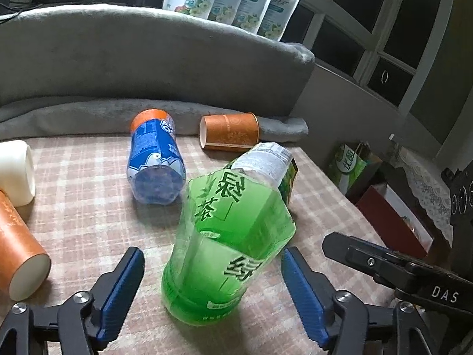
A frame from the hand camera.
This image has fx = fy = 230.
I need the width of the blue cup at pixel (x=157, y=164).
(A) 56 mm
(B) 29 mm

(A)

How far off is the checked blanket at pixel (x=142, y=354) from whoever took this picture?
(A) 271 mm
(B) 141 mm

(B)

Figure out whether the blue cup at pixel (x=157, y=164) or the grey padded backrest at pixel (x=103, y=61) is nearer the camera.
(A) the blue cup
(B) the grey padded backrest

(A)

